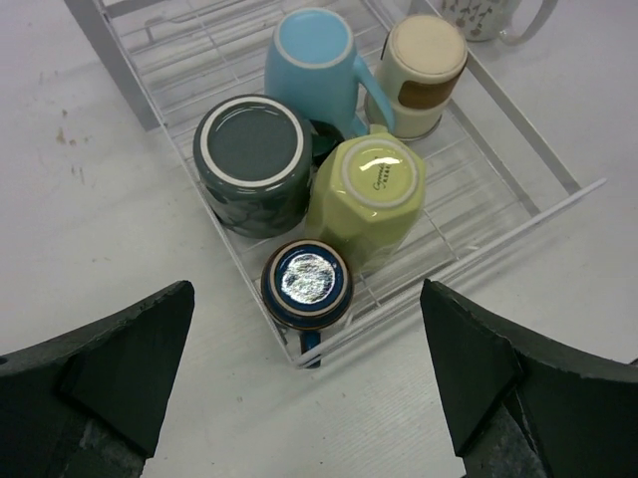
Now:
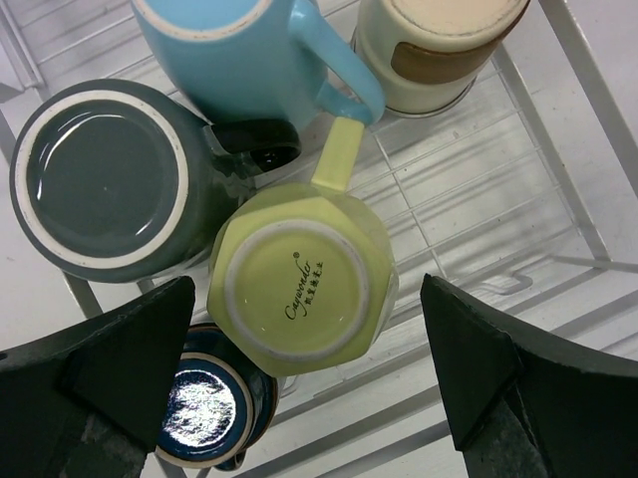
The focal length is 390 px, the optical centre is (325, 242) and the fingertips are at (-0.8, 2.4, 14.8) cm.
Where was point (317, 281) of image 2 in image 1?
[388, 171]
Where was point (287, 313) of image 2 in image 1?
[374, 186]
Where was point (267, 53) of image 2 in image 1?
[341, 80]
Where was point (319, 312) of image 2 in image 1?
[390, 186]
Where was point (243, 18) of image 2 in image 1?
[334, 60]
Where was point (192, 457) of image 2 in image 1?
[306, 309]
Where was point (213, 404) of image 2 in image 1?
[320, 274]
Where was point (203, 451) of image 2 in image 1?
[314, 305]
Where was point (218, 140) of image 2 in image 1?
[313, 126]
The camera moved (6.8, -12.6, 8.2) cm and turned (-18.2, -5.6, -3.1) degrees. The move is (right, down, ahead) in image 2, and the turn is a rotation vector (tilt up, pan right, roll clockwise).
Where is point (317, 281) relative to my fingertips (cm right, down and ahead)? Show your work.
Match in image 1: (388, 171)
Lens distortion: small
Corrected for the turn = (388, 171) rotated by (18.2, 5.6, 3.1) degrees = (446, 32)
Parallax in y = 32 - 281 = -249 px
Pixels from centre = 32 - 242 = -210 px
Depth = (focal length * move down - pixels from centre * move ahead) / parallax = (390 * (-12.6) - (-210) * 8.2) / (-249) = (-4914 - (-1722)) / (-249) = -3192 / (-249) = 12.8 cm
Right of the camera = (x - centre x) * depth / focal length = (317 - 325) * 12.8 / 390 = -0.3 cm
Down from the camera = (y - centre y) * depth / focal length = (281 - 242) * 12.8 / 390 = 1.3 cm
Offset = (right, down, depth) - fingertips = (-0.3, 1.3, 12.8) - (-0.8, 2.4, 14.8) = (0.5, -1.1, -2.0) cm
Between the fingers? no
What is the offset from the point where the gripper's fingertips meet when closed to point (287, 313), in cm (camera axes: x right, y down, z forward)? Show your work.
Match in image 1: (374, 186)
Lens distortion: small
Corrected for the turn = (374, 186) rotated by (18.2, 5.6, 3.1) degrees = (428, 50)
Parallax in y = 50 - 313 = -263 px
Pixels from centre = 50 - 242 = -192 px
Depth = (focal length * move down - pixels from centre * move ahead) / parallax = (390 * (-12.6) - (-192) * 8.2) / (-263) = (-4914 - (-1574.4)) / (-263) = -3339.6 / (-263) = 12.7 cm
Right of the camera = (x - centre x) * depth / focal length = (287 - 325) * 12.7 / 390 = -1.2 cm
Down from the camera = (y - centre y) * depth / focal length = (313 - 242) * 12.7 / 390 = 2.3 cm
Offset = (right, down, depth) - fingertips = (-1.2, 2.3, 12.7) - (-0.8, 2.4, 14.8) = (-0.4, -0.1, -2.1) cm
Between the fingers? maybe
